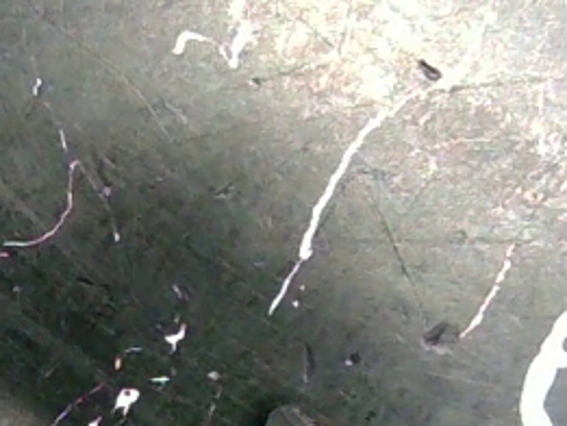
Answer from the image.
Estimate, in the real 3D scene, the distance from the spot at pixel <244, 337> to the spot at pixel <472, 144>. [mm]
45
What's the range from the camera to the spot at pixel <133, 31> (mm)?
150
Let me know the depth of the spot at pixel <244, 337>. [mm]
154
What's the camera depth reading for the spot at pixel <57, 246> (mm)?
151
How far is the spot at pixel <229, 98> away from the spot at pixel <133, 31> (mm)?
18
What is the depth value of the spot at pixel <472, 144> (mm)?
154
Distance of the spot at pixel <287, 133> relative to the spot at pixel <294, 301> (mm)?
26
